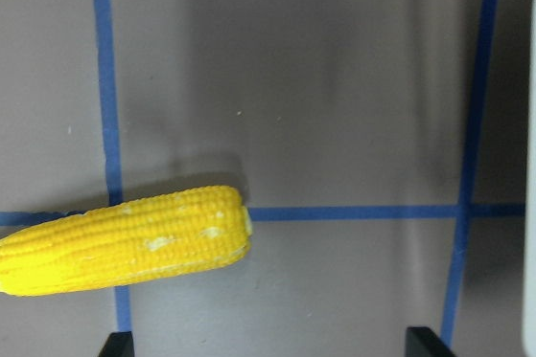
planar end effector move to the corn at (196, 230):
34 mm left; 17 mm up
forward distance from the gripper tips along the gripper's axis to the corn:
98 mm
